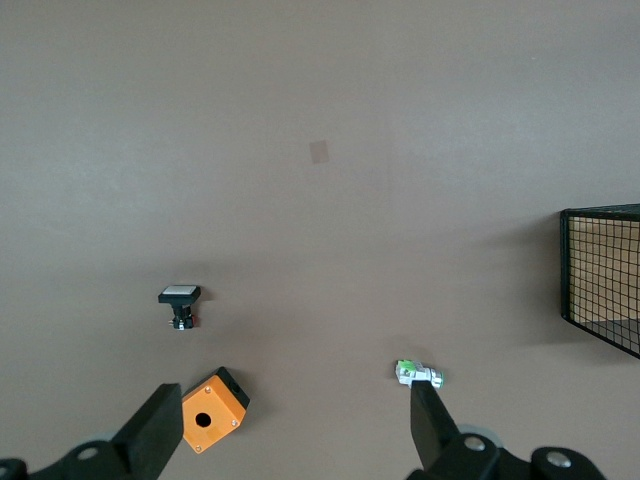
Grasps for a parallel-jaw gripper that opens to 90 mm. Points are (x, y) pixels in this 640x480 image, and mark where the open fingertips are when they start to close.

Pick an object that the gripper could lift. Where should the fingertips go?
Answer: [[161, 312], [215, 291]]

